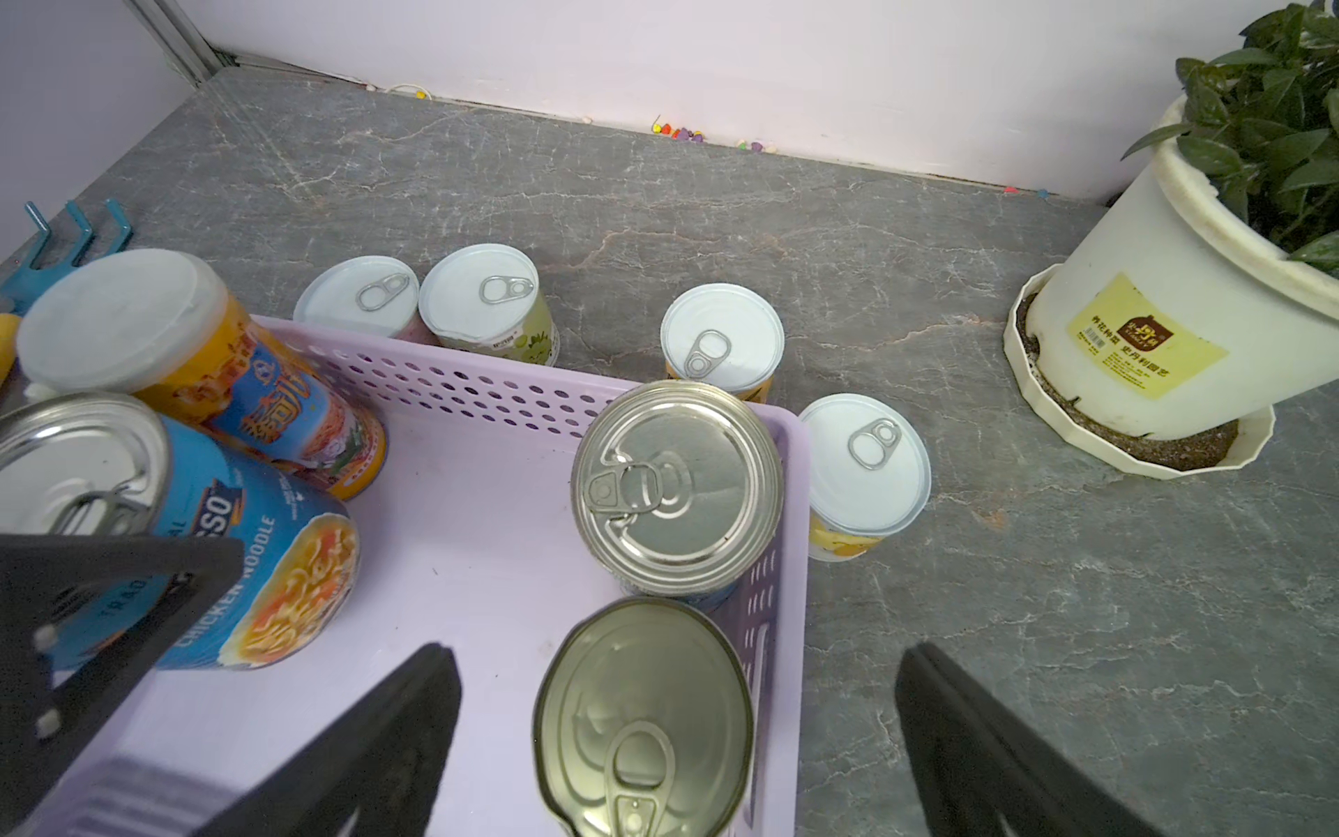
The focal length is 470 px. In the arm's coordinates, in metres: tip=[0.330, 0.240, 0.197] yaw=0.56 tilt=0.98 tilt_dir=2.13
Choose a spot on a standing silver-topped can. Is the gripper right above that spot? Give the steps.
Standing silver-topped can: at (646, 716)
Where the gripper would land: (674, 683)
Gap right in the picture ~ -0.009 m
Gap up in the picture ~ -0.009 m
Picture right, in the arm's axes = (cos(yaw), sin(yaw)) = (cos(0.56), sin(0.56)) = (0.847, 0.531)
Picture up, in the arm's axes = (-sin(yaw), cos(yaw)) = (-0.531, 0.847)
Move = gap right * picture right + gap up * picture up = -0.009 * (0.847, 0.531) + (-0.009) * (-0.531, 0.847) = (-0.003, -0.012) m
Goal = tip + move = (0.330, 0.240) + (-0.003, -0.012) = (0.327, 0.228) m
Length of the move = sqrt((-0.003)**2 + (-0.012)**2) = 0.012 m
Lined up (within 0.02 m)? 0.012 < 0.02, so yes
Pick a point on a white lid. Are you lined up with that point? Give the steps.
White lid: at (126, 320)
Where the gripper would land: (674, 683)
Gap right in the picture ~ -0.214 m
Gap up in the picture ~ 0.112 m
Picture right, in the arm's axes = (cos(yaw), sin(yaw)) = (cos(0.56), sin(0.56)) = (0.847, 0.531)
Picture up, in the arm's axes = (-sin(yaw), cos(yaw)) = (-0.531, 0.847)
Move = gap right * picture right + gap up * picture up = -0.214 * (0.847, 0.531) + 0.112 * (-0.531, 0.847) = (-0.241, -0.019) m
Goal = tip + move = (0.330, 0.240) + (-0.241, -0.019) = (0.089, 0.221) m
Length of the move = sqrt((-0.241)**2 + (-0.019)**2) = 0.242 m
Lined up (within 0.02 m)? 0.242 >= 0.02, so no
